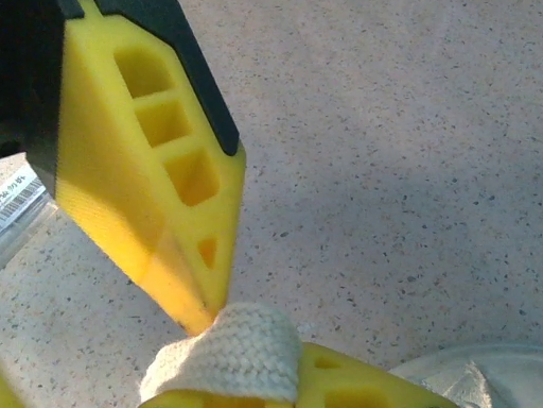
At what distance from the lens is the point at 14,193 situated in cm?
30.6

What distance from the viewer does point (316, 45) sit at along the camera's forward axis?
0.393 meters

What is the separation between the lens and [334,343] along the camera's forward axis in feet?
0.762

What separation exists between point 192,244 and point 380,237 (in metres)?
0.206

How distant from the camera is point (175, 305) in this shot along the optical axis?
0.090m

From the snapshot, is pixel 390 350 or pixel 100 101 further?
pixel 390 350

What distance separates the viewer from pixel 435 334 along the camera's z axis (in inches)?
8.96

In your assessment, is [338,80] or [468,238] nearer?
[468,238]

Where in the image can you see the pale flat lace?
(240, 350)

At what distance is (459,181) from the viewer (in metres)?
0.283

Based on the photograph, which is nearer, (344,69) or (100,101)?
(100,101)

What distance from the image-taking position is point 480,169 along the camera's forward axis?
28.7 cm

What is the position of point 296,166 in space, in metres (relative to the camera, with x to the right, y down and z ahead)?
(0.019, -0.028, 0.311)

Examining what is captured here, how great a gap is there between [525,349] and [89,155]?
0.188m

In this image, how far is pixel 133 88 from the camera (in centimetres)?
8.8

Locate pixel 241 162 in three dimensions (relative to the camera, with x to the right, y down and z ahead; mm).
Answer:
(-7, -9, 93)

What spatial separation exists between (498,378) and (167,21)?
179 mm

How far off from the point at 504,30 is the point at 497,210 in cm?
20.6
